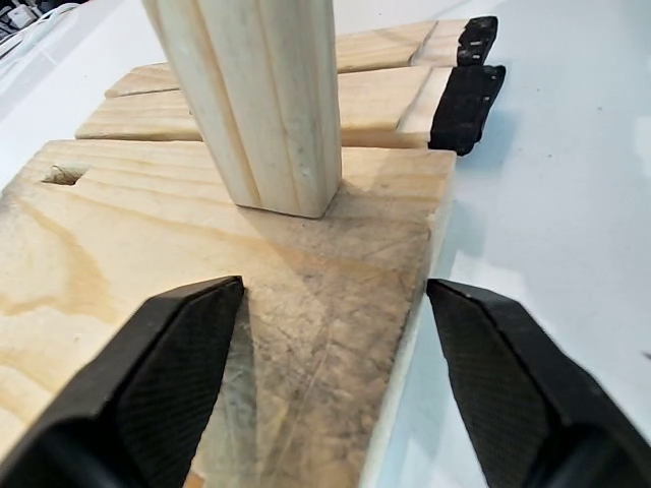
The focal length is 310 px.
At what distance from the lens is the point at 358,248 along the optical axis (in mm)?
96

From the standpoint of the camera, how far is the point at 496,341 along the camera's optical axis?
62 mm

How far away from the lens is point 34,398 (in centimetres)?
9.8

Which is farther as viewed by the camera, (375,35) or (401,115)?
(375,35)

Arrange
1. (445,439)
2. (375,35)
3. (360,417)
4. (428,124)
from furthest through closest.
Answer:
(375,35)
(428,124)
(445,439)
(360,417)

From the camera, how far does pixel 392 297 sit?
85 millimetres

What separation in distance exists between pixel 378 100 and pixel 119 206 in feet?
0.41

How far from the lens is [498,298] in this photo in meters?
0.07

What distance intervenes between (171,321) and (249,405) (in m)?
0.03

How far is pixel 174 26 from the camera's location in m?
0.08

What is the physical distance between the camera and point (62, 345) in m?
0.11

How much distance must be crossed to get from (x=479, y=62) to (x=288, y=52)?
0.393ft

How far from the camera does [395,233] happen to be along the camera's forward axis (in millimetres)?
96

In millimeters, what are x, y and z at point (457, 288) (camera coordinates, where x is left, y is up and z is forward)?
(-33, -6, 82)

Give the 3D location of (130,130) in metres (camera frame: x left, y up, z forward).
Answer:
(0.121, 0.082, 0.186)

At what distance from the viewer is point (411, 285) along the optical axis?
85mm

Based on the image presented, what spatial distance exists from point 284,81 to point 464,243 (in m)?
0.10

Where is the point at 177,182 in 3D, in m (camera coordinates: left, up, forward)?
(0.069, 0.037, 0.138)

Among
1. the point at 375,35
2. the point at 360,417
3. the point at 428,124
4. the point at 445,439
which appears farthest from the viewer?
the point at 375,35

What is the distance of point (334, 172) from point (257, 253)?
0.04m

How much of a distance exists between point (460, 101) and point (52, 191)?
210 mm

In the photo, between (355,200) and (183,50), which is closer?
(183,50)

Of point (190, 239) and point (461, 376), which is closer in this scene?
point (461, 376)
